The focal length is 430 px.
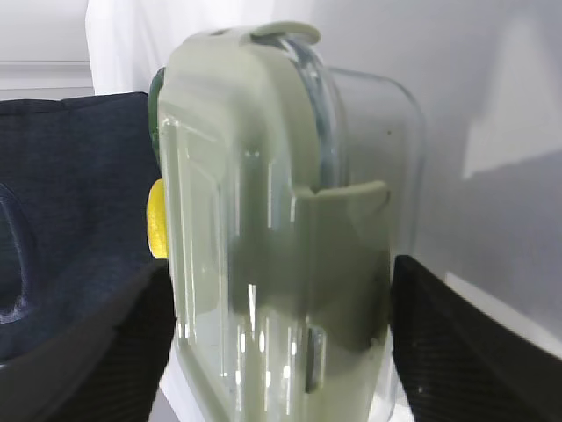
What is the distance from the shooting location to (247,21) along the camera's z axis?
22.3cm

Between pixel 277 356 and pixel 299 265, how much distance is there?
0.026 m

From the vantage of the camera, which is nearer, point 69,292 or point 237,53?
point 237,53

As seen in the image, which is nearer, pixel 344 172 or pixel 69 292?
pixel 344 172

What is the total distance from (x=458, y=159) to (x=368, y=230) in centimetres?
4.3

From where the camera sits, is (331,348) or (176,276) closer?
(331,348)

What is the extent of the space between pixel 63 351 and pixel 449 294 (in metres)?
0.078

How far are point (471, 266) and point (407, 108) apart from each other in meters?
0.050

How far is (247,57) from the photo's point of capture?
9.6 centimetres

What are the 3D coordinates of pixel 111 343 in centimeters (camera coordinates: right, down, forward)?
(-3.2, 2.8, 8.1)

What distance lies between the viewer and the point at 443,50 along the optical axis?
4.75 inches

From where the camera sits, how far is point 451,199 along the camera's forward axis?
125 mm

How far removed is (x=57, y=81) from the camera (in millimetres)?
1115

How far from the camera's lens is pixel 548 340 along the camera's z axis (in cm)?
10.6

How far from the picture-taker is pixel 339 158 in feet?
0.292

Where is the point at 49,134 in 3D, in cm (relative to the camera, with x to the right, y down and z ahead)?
(-20.1, -5.2, 37.5)

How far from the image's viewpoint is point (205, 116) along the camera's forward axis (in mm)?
113

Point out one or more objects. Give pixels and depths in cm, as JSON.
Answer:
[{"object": "lunch box", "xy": [272, 220], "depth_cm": 9.4}]
